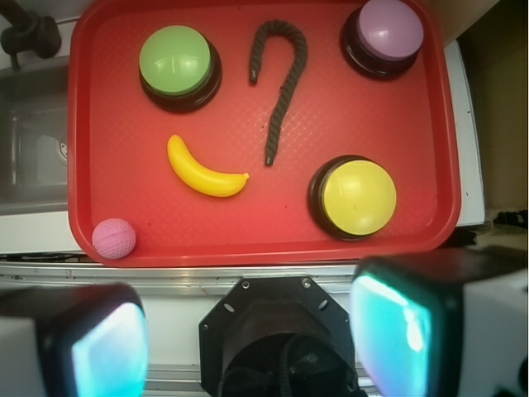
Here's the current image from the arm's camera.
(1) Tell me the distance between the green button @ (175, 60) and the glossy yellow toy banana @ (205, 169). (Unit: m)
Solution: approx 0.112 m
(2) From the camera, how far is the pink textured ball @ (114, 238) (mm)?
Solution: That's 266 mm.
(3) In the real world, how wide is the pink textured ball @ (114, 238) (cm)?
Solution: That'd be about 4.1 cm.
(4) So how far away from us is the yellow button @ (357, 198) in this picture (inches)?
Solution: Its depth is about 10.3 in.
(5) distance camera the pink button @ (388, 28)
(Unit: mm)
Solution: Somewhere near 276 mm.
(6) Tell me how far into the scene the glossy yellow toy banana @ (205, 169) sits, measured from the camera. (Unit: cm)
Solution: About 28.7 cm.
